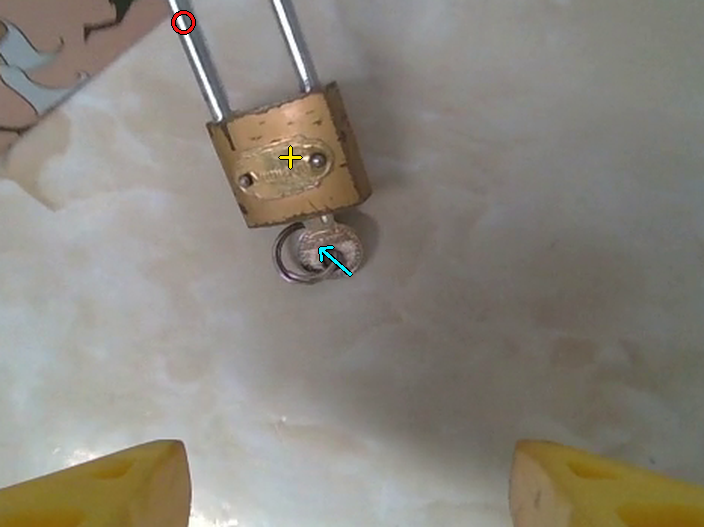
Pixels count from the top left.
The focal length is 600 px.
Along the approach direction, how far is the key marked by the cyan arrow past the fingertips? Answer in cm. 5.4 centimeters
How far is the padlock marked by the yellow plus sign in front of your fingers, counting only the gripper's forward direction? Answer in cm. 5.0 centimeters
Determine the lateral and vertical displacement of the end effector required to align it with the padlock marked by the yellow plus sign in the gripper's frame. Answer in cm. 1.2 centimeters left, 3.5 centimeters up
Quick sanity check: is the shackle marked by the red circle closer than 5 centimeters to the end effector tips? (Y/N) N
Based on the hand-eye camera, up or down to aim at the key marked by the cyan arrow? up
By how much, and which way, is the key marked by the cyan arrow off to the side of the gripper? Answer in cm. 0.6 centimeters left
